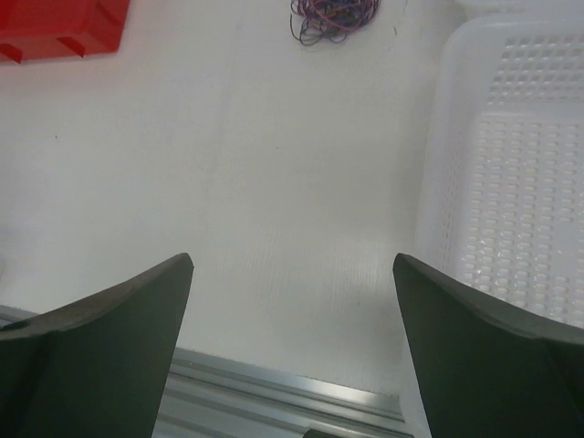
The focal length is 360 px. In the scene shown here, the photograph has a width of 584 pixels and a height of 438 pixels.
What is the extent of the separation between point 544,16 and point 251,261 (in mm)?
365

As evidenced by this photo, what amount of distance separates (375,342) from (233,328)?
0.547 feet

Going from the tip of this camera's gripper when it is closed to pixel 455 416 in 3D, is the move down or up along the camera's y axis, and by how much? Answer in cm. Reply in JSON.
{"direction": "down", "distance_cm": 3.5}

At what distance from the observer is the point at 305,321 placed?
1.330 feet

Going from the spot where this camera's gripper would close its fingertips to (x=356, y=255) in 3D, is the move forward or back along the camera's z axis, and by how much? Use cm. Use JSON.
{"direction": "forward", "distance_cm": 25.5}

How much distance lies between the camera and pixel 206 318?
43.8 cm

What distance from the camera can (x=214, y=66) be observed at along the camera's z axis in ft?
1.69

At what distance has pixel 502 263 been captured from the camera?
350mm

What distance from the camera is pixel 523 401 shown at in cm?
6.6

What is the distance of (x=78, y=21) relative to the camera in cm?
49.7

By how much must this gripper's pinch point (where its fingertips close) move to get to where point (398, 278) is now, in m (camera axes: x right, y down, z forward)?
(0.044, 0.007, -0.003)

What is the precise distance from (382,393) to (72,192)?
1.671 ft

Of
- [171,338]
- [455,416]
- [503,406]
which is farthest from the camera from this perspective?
[171,338]

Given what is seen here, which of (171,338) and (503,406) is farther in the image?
(171,338)

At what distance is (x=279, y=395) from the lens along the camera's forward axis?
0.40 m

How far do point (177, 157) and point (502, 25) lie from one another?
398 mm

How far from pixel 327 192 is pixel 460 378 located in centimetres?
34.6

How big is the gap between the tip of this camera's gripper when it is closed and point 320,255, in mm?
269

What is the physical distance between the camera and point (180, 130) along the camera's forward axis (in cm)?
50.5

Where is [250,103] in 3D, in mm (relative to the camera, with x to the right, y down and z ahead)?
(-59, -155, 485)

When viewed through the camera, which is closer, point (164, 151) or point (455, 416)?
point (455, 416)

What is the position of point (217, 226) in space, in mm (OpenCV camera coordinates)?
(-98, 11, 458)

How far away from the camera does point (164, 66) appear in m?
0.54

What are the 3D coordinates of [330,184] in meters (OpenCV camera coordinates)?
(0.044, -0.040, 0.430)

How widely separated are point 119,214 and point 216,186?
6.02 inches

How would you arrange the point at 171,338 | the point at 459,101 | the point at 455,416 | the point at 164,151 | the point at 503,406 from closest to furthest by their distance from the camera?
the point at 503,406
the point at 455,416
the point at 171,338
the point at 459,101
the point at 164,151

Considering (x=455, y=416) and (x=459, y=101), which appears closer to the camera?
(x=455, y=416)
